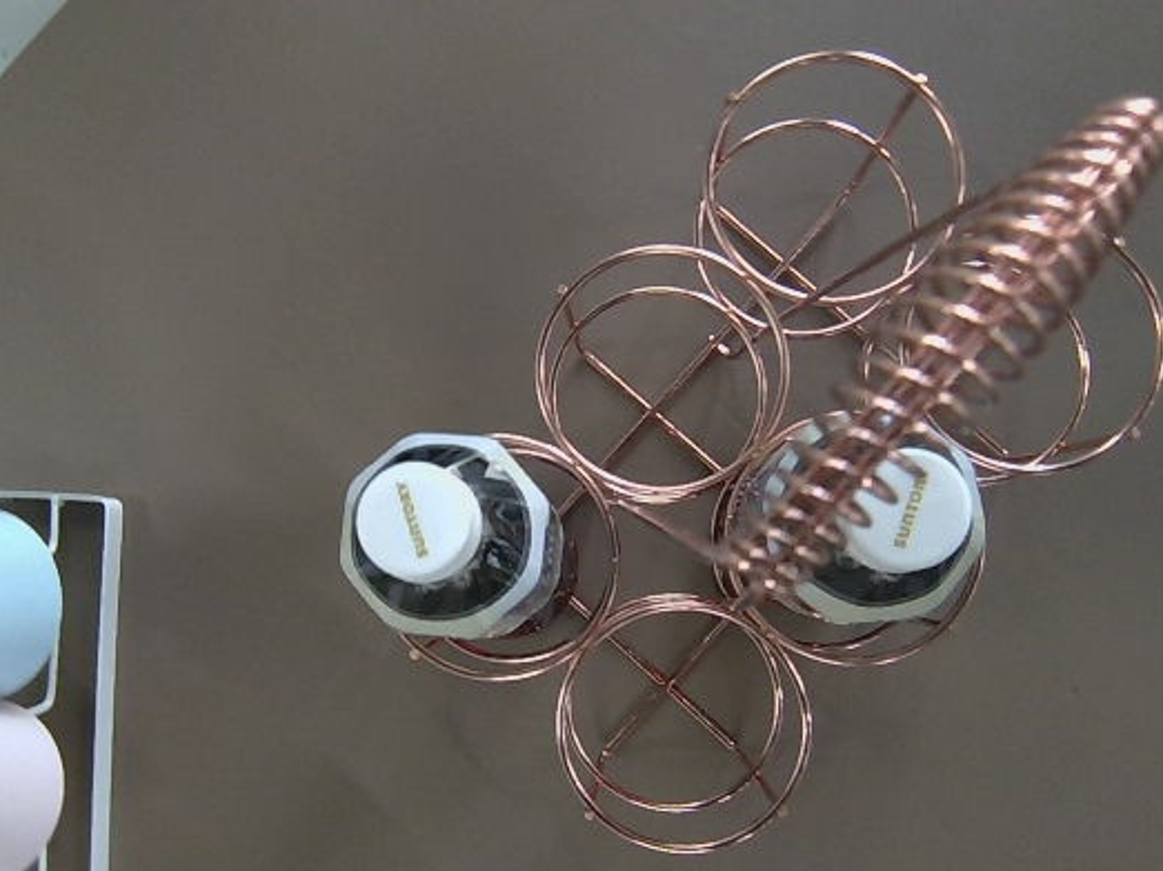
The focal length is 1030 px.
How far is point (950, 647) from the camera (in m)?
0.46
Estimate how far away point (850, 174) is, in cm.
46.4
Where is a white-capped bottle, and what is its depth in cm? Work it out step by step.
Pixel: (454, 543)
Edge pixels: (450, 635), (464, 436)
Apparent span = sqrt((464 - 450)^2 + (635 - 436)^2) = 199 px
Physical span ≈ 6.5 cm
Depth = focal length * physical span / apparent span = 1030 * 6.5 / 199 = 33.6 cm
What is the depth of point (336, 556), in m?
0.50
